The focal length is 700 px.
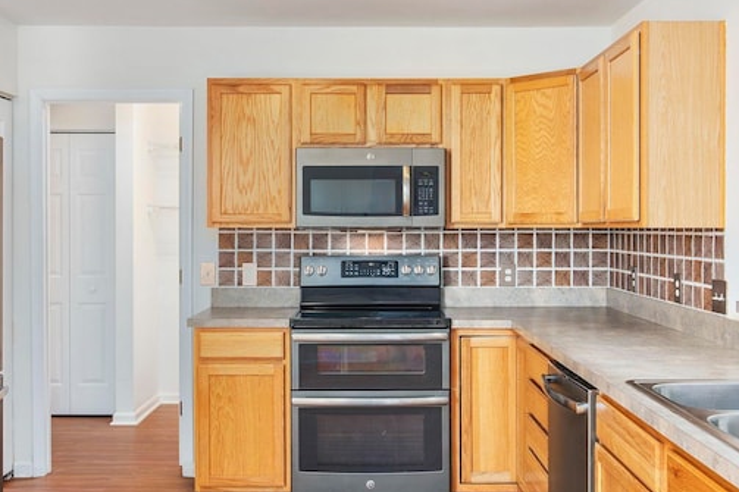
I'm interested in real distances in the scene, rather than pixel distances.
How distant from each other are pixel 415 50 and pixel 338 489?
2192 mm

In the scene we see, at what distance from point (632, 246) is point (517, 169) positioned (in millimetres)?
677

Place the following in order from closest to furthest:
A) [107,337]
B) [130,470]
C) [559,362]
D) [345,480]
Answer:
[559,362], [345,480], [130,470], [107,337]

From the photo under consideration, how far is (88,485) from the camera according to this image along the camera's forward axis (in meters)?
3.54

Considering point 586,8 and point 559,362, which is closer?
point 559,362

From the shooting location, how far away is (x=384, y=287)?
141 inches

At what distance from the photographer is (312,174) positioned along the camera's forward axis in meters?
3.30

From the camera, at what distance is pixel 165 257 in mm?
5095

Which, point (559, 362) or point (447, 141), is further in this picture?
point (447, 141)

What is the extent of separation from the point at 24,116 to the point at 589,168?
282 centimetres

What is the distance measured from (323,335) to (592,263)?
1536 millimetres

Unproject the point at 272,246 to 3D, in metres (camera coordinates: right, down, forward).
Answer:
(-0.51, 0.00, 3.67)

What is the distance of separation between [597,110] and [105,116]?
10.5 feet

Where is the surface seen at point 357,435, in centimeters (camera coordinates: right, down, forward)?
(-5, 84, 314)

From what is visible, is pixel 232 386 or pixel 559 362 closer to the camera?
pixel 559 362

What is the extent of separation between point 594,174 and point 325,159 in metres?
1.21

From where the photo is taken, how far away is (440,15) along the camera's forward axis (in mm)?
3414

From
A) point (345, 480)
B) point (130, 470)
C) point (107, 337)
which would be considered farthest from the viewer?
point (107, 337)

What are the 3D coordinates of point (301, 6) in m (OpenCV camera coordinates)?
(-0.32, -1.13, 3.28)

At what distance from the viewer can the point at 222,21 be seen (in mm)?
3516

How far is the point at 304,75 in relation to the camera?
3.63 metres

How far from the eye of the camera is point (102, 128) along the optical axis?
4.63m

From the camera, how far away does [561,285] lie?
3720 millimetres
